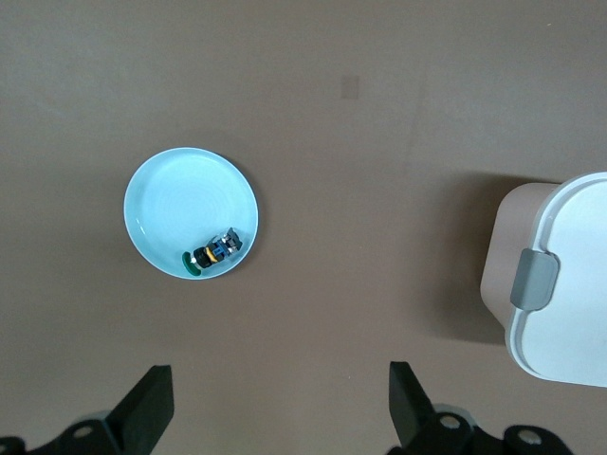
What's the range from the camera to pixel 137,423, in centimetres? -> 11.8 centimeters
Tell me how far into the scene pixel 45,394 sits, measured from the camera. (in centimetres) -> 59.1 centimeters
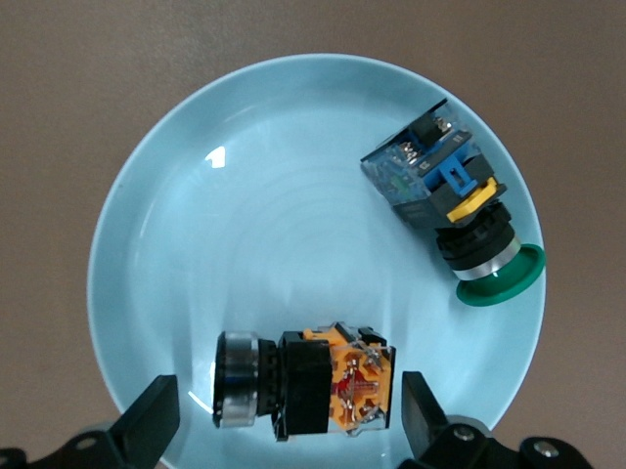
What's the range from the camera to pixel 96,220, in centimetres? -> 15.4 centimeters
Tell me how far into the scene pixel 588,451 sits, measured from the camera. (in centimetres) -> 19.4 centimeters
